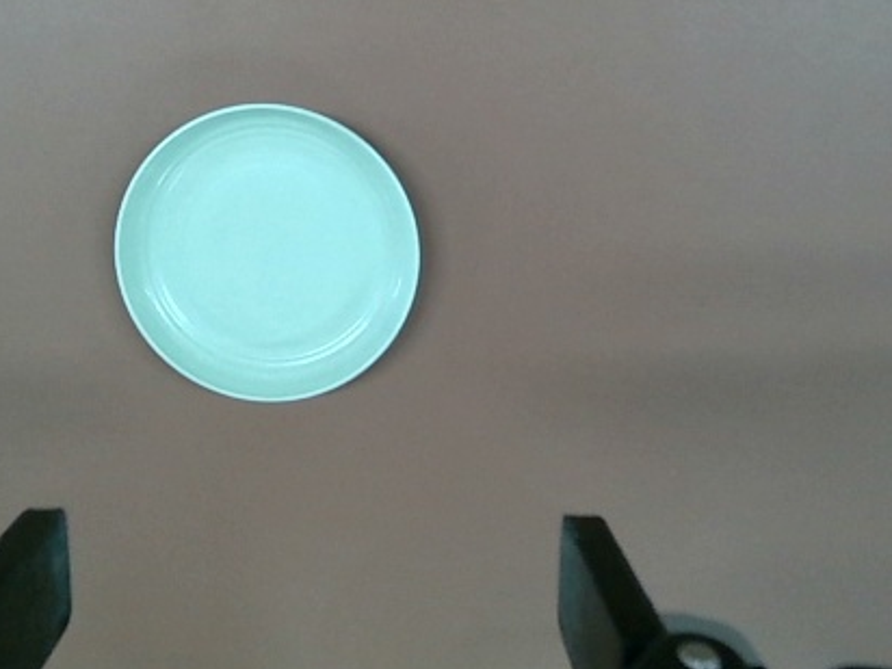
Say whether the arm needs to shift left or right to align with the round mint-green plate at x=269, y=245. left
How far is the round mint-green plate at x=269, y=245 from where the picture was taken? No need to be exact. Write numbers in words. five hundred sixty millimetres
